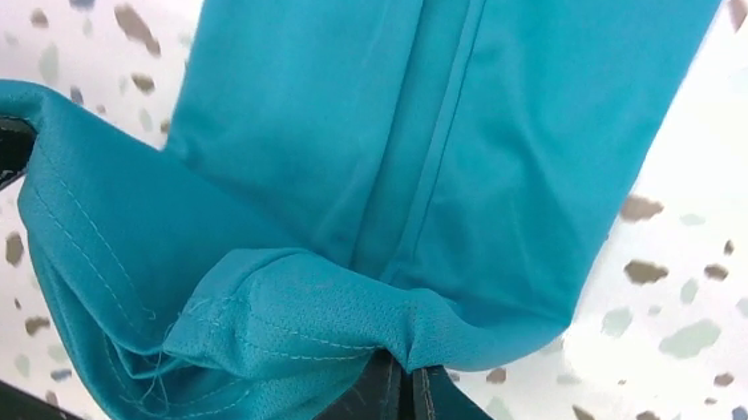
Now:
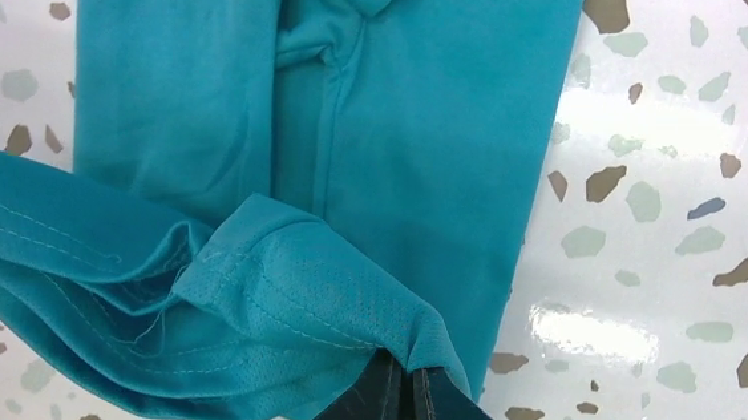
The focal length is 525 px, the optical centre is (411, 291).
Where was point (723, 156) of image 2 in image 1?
out of view
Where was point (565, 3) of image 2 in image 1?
out of view
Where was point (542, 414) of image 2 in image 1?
[665, 272]
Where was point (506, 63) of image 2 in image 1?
out of view
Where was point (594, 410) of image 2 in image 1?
[723, 275]
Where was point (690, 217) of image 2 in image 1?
out of view
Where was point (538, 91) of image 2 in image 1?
out of view
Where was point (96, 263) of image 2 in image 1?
moved
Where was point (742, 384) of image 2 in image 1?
out of view
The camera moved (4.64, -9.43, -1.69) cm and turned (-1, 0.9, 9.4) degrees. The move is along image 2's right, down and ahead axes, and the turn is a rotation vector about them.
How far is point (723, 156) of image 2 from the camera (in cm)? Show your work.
In image 1: out of view, so can't triangulate
Depth by eye ≈ 22.2 cm
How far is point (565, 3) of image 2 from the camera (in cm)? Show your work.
In image 1: out of view, so can't triangulate
Depth by eye ≈ 20.8 cm
